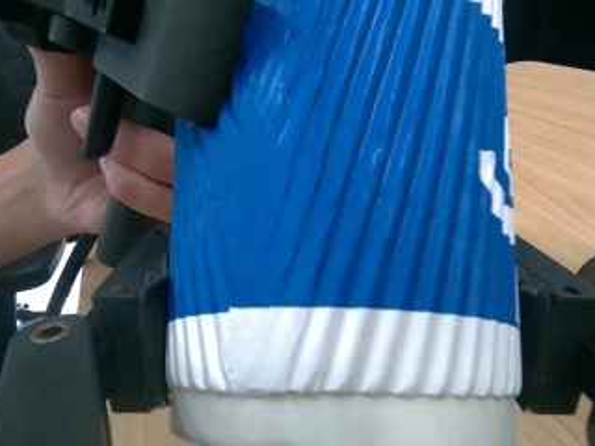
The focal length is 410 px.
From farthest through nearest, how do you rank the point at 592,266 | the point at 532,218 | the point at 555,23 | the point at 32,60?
the point at 555,23 → the point at 32,60 → the point at 532,218 → the point at 592,266

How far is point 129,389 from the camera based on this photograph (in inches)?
2.75

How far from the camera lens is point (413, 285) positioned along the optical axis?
57 millimetres

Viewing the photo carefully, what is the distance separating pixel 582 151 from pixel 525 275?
12.94 inches

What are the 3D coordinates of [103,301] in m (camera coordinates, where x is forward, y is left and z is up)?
(0.067, 0.032, -0.013)

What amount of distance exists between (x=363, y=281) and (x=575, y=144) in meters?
0.375

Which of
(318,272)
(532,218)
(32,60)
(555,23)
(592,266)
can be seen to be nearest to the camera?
(318,272)

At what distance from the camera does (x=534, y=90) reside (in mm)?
469

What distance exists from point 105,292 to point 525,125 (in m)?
0.425

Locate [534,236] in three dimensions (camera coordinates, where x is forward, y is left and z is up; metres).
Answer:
(0.251, -0.147, -0.009)

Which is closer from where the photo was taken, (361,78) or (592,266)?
(361,78)

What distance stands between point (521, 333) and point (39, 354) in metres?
0.080

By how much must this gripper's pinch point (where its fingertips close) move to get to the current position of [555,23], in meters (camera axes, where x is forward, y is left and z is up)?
(1.109, -0.769, 0.610)

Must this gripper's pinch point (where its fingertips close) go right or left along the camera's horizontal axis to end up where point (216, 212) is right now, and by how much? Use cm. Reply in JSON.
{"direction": "left", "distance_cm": 1.9}

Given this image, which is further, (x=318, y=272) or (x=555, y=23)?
(x=555, y=23)

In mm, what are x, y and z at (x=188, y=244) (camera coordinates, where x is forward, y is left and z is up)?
(66, 18, -3)

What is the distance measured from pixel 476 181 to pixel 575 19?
4.915ft

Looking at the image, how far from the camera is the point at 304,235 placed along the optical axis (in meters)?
0.057

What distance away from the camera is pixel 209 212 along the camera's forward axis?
0.062m

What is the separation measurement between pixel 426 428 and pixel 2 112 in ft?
3.939

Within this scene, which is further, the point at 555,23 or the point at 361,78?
the point at 555,23

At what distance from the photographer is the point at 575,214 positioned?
0.868 feet

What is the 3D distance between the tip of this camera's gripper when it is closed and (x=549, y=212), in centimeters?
22.5

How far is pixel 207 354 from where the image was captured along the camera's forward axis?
6.1 centimetres

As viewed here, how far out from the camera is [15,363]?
0.058 meters

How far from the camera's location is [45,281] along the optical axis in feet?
1.140

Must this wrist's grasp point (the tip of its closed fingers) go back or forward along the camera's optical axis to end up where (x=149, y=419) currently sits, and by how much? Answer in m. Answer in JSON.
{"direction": "forward", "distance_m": 0.069}
